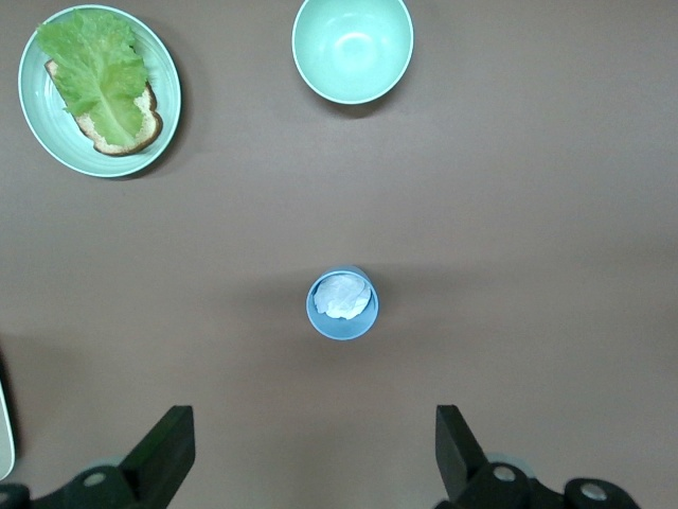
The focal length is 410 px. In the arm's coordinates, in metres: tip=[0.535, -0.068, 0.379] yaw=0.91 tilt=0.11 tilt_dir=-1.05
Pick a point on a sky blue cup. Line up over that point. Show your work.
Sky blue cup: pixel (340, 329)
Going straight down, the gripper lands at: (346, 250)
Error right in the picture ≈ -0.008 m
Error up in the picture ≈ -0.090 m
Picture right, in the arm's axes = (cos(yaw), sin(yaw)) = (cos(0.91), sin(0.91)) = (0.614, 0.790)
Picture up, in the arm's axes = (-sin(yaw), cos(yaw)) = (-0.790, 0.614)
Move = error right × picture right + error up × picture up = -0.008 × (0.614, 0.790) + (-0.090) × (-0.790, 0.614) = (0.066, -0.062) m
Goal = tip + move = (0.535, -0.068) + (0.066, -0.062) = (0.601, -0.130) m
Distance to move = √(0.066² + (-0.062)²) = 0.091 m
Lined up before moving (within 0.02 m)? 0.091 ≥ 0.02, so no
